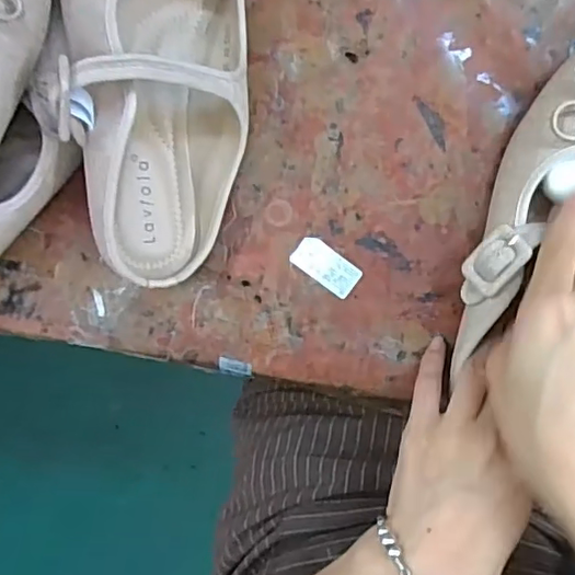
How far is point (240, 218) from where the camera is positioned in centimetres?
37.8

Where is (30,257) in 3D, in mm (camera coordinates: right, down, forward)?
(-152, -17, 400)

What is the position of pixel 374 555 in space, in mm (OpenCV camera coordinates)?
(43, 132, 304)

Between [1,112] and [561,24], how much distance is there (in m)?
0.299

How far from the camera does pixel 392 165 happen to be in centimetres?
36.2

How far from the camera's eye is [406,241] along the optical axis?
1.199 feet

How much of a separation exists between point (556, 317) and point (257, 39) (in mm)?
229

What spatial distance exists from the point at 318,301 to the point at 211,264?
6.7 cm

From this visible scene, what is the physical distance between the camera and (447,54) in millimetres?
348

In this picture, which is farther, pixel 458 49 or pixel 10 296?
pixel 10 296

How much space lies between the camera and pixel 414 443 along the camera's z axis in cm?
32.1

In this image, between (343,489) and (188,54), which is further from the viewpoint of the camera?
(343,489)

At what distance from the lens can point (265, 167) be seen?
0.373 m

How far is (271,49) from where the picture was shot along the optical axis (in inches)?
14.45

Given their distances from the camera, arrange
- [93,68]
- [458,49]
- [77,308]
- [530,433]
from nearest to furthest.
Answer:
1. [530,433]
2. [93,68]
3. [458,49]
4. [77,308]

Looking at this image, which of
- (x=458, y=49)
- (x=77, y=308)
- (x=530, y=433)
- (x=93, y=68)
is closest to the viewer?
(x=530, y=433)

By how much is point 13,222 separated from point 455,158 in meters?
0.247

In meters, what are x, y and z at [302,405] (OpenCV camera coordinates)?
(0.013, 0.088, 0.470)

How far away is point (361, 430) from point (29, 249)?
24.0 centimetres

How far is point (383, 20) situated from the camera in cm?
35.2

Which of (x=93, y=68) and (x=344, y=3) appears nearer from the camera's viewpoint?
(x=93, y=68)

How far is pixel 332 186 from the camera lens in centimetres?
36.9

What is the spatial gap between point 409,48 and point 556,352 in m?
0.192
